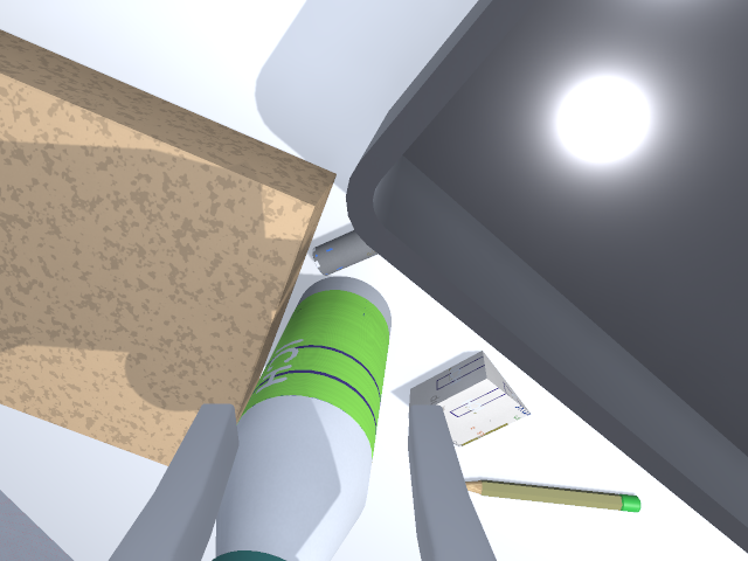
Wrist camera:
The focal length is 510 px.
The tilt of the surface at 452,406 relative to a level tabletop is 26°.
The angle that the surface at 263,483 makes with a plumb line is 20°.
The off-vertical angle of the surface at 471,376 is 0°.
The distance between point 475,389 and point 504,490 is 3 in.
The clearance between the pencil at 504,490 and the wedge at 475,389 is 1 in.
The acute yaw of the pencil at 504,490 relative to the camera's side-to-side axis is 2°.
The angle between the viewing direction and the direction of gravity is 26°.
